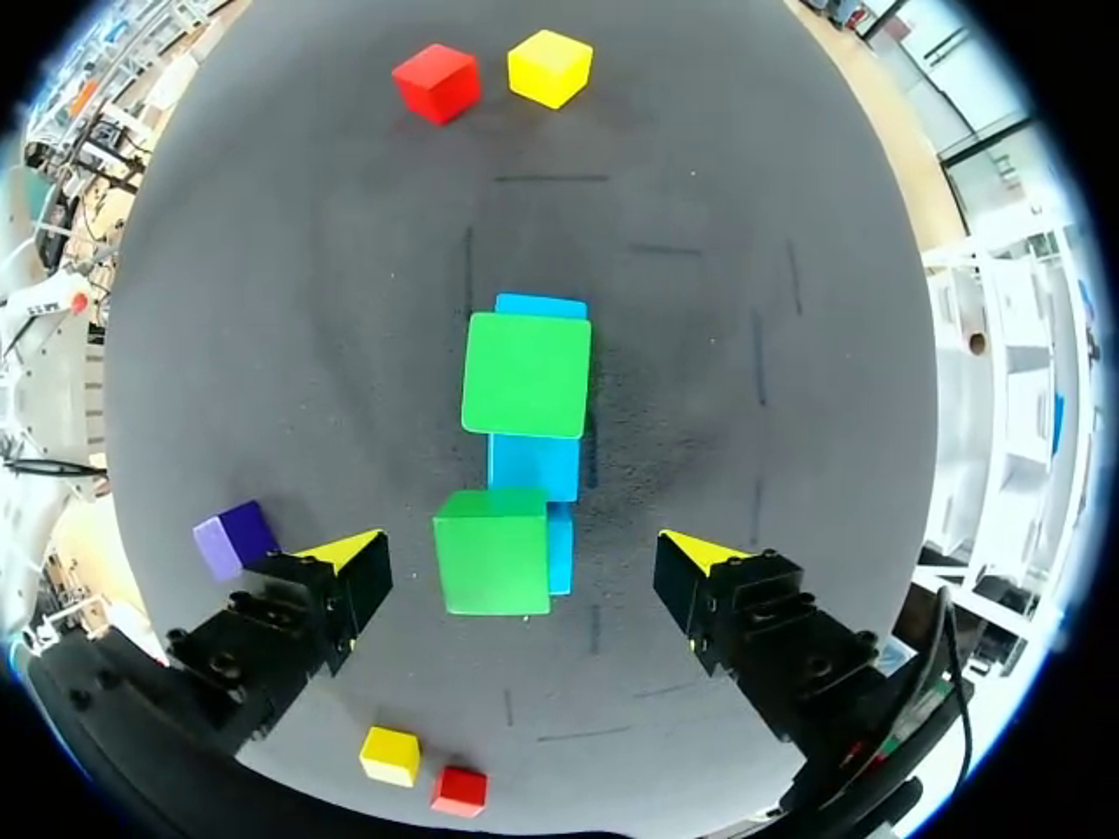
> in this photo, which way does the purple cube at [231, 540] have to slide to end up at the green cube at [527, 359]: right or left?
right
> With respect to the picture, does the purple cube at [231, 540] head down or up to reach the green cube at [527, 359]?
up
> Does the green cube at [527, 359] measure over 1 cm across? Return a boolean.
true
